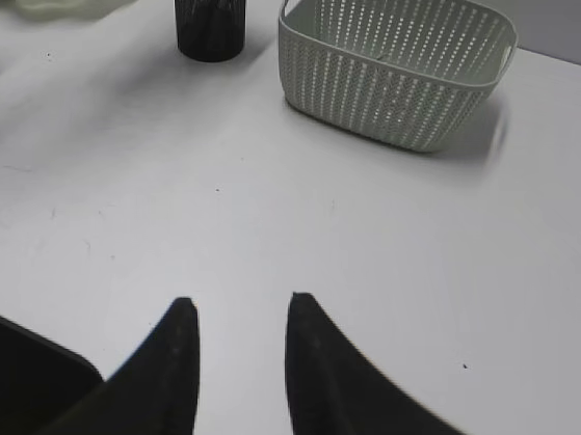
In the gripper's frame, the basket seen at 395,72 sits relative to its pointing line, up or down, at 18 millimeters up.
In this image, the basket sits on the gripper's right.
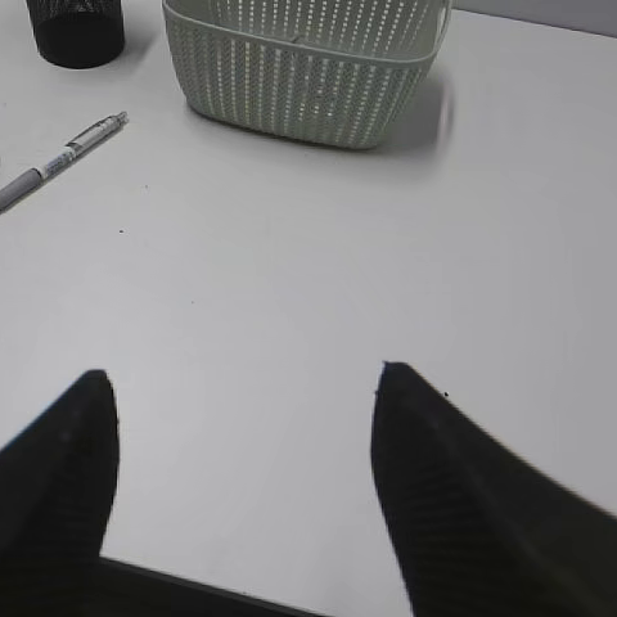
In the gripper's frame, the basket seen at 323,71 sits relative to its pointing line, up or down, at 27 millimeters up.
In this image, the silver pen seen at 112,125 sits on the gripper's left.
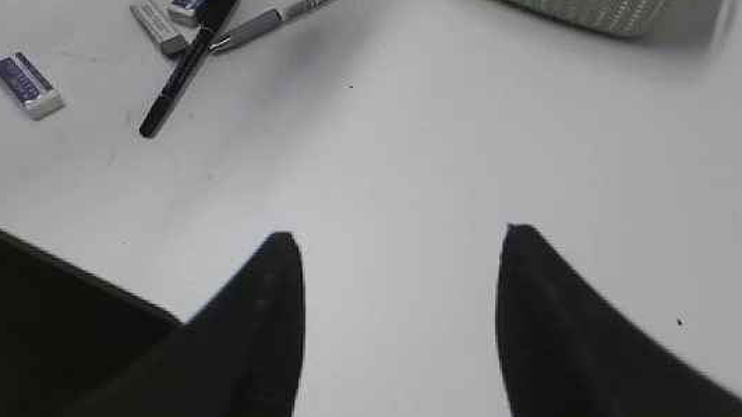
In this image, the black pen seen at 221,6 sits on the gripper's left.
